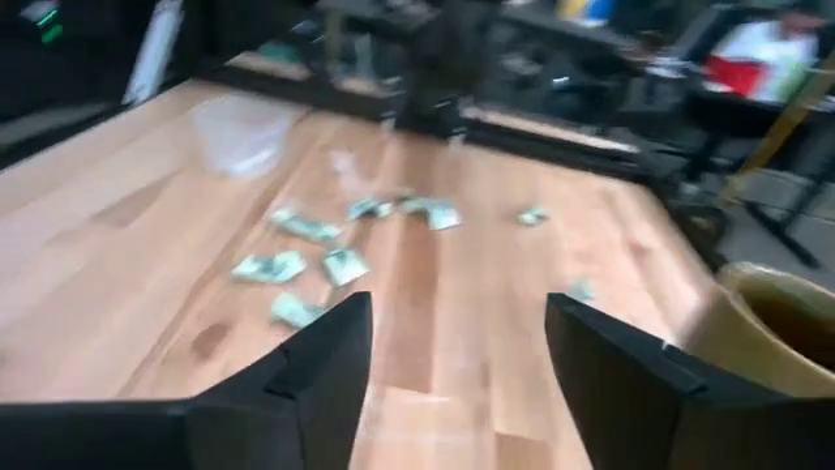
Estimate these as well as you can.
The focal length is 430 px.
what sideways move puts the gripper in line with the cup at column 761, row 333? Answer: 17.7 cm right
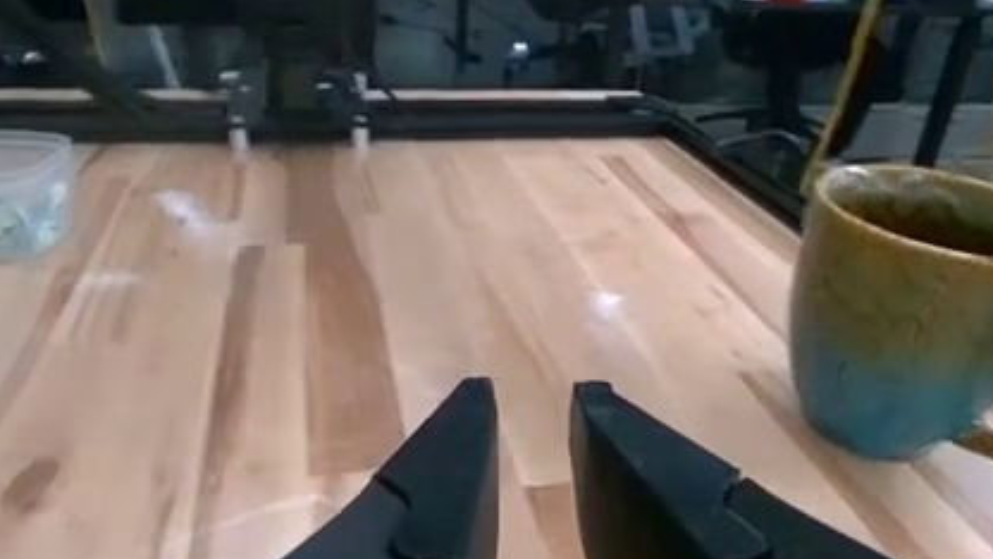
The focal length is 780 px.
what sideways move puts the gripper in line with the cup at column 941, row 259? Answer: 16.4 cm right
